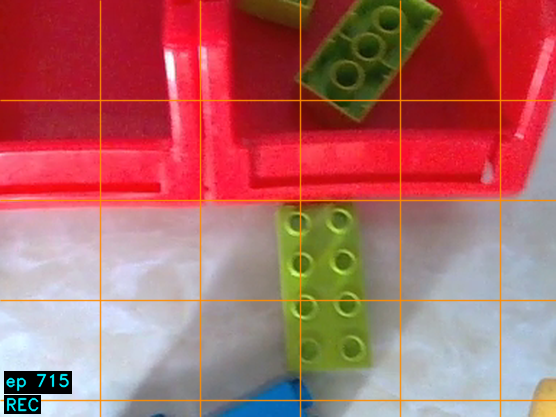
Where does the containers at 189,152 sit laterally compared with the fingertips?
2.0 cm to the left, more or less.

